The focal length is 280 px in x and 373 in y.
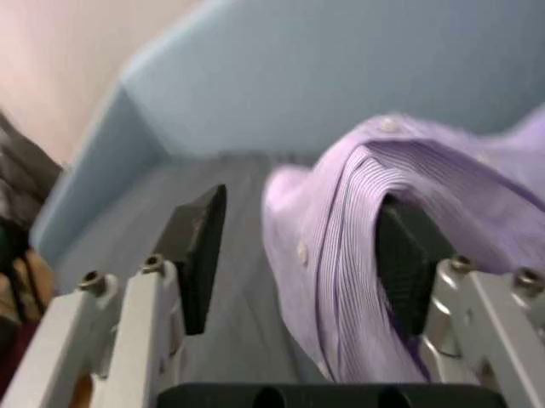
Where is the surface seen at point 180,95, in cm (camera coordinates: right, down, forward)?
(-32.7, -29.9, 100.5)

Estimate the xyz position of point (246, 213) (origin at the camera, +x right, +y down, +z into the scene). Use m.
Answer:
(-0.050, 0.014, 0.585)

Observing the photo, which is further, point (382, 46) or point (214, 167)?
point (214, 167)

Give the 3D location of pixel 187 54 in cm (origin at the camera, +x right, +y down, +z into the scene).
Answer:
(-26.2, -35.9, 87.6)

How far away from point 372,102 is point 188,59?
0.59 m

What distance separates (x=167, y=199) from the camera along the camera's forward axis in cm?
83.1

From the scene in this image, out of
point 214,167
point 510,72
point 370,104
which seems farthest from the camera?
point 214,167

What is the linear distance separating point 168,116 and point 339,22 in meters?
0.79

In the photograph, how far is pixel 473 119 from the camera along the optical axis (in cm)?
51.7

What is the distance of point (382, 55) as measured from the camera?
553 millimetres

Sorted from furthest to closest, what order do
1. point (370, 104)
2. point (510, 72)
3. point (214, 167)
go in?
point (214, 167), point (370, 104), point (510, 72)

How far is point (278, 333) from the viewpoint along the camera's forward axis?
0.37 metres

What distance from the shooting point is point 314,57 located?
0.64 metres

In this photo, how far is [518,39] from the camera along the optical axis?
427 millimetres

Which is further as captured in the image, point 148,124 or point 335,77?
point 148,124

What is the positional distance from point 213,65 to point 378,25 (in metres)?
0.49

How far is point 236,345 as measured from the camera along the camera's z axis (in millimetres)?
389

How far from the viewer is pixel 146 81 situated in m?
1.08

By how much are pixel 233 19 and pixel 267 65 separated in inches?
4.89

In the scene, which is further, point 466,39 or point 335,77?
point 335,77

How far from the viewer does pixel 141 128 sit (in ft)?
3.88

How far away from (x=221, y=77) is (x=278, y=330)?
65.2cm

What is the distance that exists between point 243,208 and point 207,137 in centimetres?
51.2
